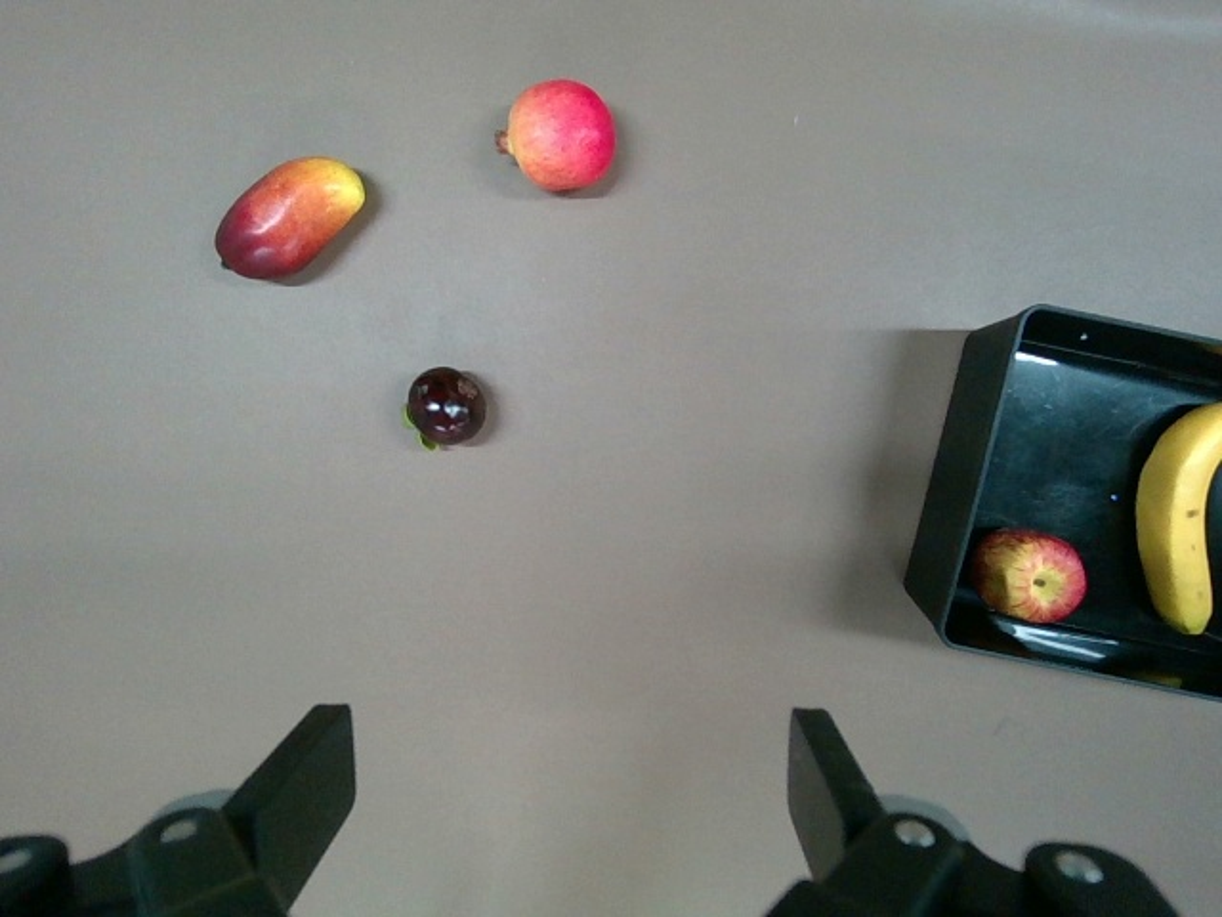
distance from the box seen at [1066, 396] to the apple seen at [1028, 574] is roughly 15.6 cm
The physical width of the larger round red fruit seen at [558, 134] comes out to 7.8 cm.
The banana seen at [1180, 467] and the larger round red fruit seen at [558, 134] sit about 52.9 cm from each other.
